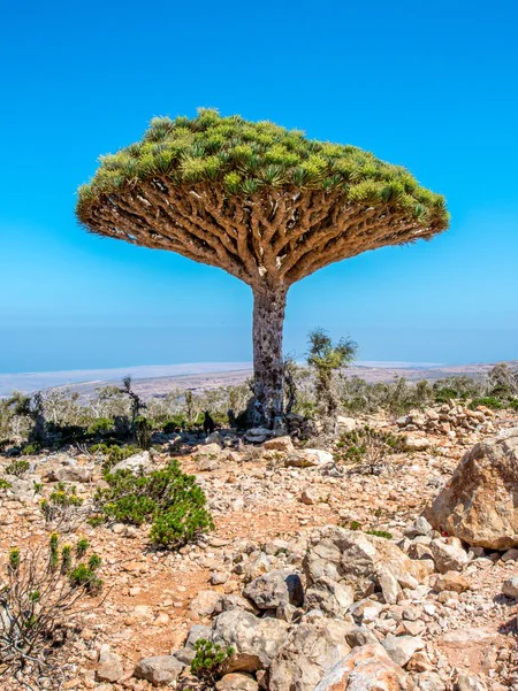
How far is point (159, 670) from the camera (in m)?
3.17
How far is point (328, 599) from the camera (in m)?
3.59
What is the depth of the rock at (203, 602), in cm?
400.8
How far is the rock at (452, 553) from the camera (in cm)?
403.5
